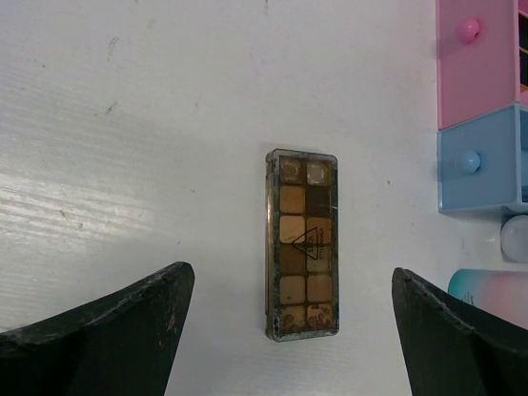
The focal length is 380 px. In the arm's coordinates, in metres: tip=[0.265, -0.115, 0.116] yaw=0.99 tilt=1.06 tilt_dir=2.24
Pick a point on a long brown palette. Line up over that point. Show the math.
Long brown palette: at (301, 309)
Where the gripper would land: (218, 270)
Gap right in the picture ≈ 0.058 m
Gap up in the picture ≈ -0.026 m
Picture right, in the arm's axes = (cos(yaw), sin(yaw)) = (cos(0.99), sin(0.99)) = (0.549, 0.836)
Picture up, in the arm's axes = (-sin(yaw), cos(yaw)) = (-0.836, 0.549)
Move = gap right · picture right + gap up · picture up = 0.058 · (0.549, 0.836) + (-0.026) · (-0.836, 0.549) = (0.054, 0.034) m
Target = tip + move = (0.265, -0.115) + (0.054, 0.034) = (0.319, -0.081) m
Length of the move = √(0.054² + 0.034²) = 0.064 m
Already lined up (within 0.02 m)? 0.064 ≥ 0.02, so no
